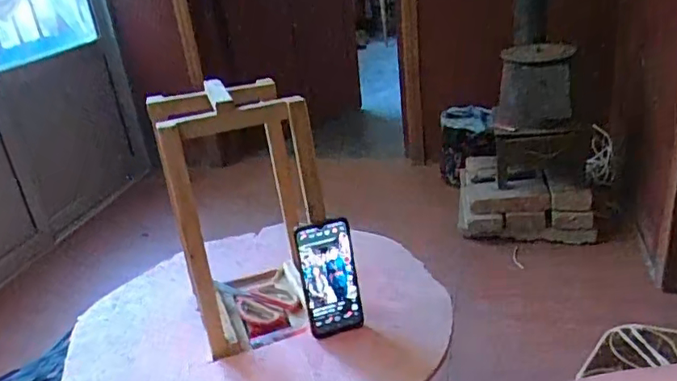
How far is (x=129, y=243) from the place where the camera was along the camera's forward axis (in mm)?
1972

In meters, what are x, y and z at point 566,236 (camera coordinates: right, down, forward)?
(0.673, 0.137, 1.667)

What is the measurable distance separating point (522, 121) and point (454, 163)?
0.264m

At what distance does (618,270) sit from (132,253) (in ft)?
5.052

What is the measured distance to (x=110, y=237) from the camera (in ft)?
6.401

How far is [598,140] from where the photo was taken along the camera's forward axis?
74.94 inches

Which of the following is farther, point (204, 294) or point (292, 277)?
point (292, 277)

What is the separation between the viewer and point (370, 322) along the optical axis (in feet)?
2.572

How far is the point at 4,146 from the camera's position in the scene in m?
1.776

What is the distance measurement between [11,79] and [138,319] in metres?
1.208

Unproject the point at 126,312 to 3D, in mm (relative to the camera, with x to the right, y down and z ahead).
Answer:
(-328, 189, 873)

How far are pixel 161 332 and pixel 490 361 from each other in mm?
923

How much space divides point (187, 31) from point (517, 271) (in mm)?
1285

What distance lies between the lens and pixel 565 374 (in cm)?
144.4

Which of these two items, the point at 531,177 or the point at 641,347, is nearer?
the point at 641,347

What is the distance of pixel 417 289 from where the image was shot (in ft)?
2.856

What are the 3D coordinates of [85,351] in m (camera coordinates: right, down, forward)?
(-0.357, 0.227, 0.797)

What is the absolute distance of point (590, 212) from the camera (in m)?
1.648

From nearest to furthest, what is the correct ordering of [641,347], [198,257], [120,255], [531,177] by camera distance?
[198,257] < [641,347] < [531,177] < [120,255]

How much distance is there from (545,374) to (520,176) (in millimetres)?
610

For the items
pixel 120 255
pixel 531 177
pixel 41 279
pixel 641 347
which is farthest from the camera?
pixel 120 255

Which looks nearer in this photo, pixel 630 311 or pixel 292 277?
pixel 292 277

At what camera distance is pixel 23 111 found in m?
1.776
